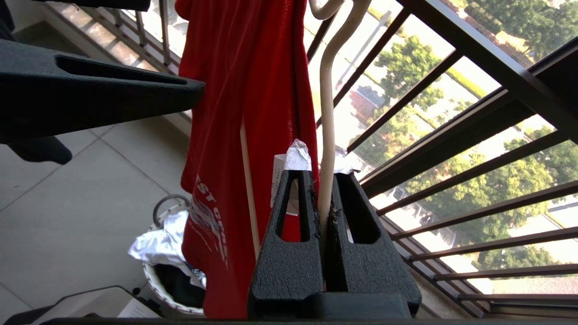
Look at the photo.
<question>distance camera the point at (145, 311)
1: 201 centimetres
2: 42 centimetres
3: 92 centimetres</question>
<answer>3</answer>
